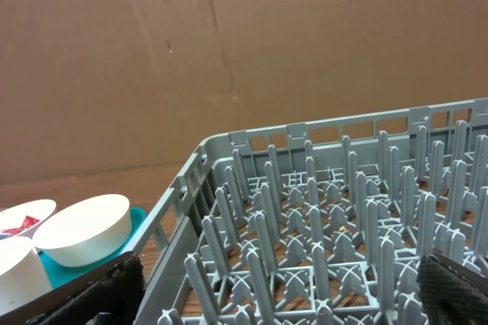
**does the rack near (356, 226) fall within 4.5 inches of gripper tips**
nope

